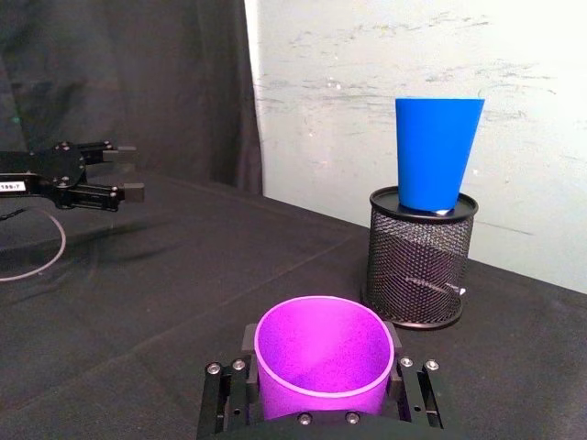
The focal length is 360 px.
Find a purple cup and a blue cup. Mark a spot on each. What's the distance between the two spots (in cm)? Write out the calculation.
Purple cup: at (323, 347), depth ≈ 16.8 cm
Blue cup: at (437, 127), depth ≈ 25.0 cm
Difference across the image ≈ 15.1 cm
Depth difference = 25.0 - 16.8 = 8.2 cm
Straight-line distance = √(difference across the image² + depth difference²) = √(15.1² + 8.2²) = 17.2 cm
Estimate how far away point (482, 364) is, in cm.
25.7
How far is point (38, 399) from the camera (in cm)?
23.1
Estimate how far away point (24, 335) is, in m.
0.291
